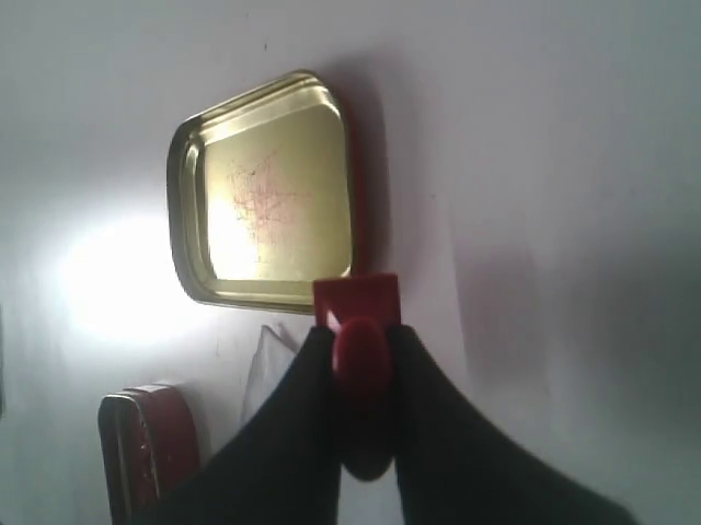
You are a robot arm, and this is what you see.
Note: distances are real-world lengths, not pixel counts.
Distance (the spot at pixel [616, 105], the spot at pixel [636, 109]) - 0.5 cm
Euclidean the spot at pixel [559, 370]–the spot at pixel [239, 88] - 17.6 cm
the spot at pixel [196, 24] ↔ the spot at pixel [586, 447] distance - 24.2 cm
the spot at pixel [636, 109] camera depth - 12.4 cm
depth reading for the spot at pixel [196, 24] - 26.5 cm
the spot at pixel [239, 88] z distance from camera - 24.0 cm
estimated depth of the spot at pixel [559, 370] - 13.9 cm
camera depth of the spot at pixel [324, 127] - 19.7 cm
